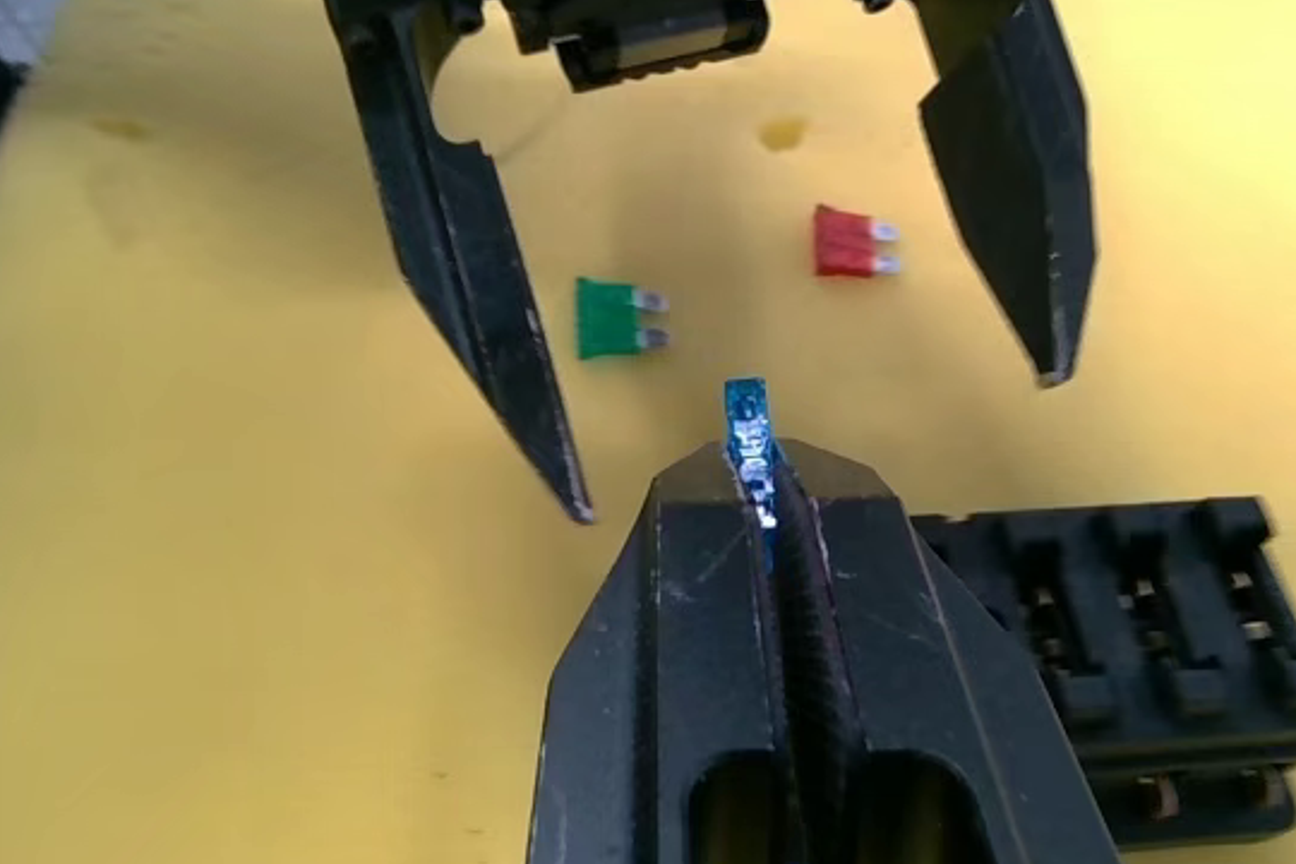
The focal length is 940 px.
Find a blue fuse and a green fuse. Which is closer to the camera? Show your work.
Blue fuse: at (752, 447), depth ≈ 10.1 cm
Green fuse: at (608, 306), depth ≈ 19.5 cm
Depths: 10.1 < 19.5
Closer: blue fuse
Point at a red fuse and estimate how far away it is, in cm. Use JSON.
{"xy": [848, 238], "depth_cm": 20.8}
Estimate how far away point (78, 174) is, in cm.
22.1
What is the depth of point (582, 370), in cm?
19.2
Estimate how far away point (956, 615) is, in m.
0.069
